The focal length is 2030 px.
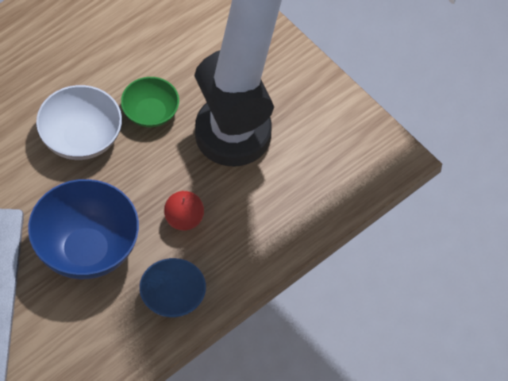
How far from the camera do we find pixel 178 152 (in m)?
3.35

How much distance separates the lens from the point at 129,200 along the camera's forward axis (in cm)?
321.5

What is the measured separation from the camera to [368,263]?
13.571ft

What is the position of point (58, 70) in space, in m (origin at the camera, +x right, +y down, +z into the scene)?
(-0.331, -0.203, 3.427)

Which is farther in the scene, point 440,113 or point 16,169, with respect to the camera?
point 440,113

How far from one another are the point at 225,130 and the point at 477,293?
1.04 metres

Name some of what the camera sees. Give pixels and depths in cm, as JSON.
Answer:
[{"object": "bowl", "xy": [83, 228], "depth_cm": 326.2}]

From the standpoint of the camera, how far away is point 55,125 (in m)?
3.36

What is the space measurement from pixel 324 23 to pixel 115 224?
132.2 cm

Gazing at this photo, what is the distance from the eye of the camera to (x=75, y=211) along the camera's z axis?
326.2 centimetres

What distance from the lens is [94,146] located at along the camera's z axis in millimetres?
3344

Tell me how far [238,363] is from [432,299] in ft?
1.37

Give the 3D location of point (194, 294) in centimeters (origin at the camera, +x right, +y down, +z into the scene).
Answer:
(-9.5, 16.3, 320.0)

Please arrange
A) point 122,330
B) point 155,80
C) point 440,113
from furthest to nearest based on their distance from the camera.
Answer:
point 440,113 → point 155,80 → point 122,330

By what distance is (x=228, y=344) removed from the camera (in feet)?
13.24

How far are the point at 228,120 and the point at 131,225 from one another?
0.23 m

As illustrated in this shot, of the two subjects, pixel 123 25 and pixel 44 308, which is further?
pixel 123 25

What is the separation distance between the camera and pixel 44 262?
10.363 feet
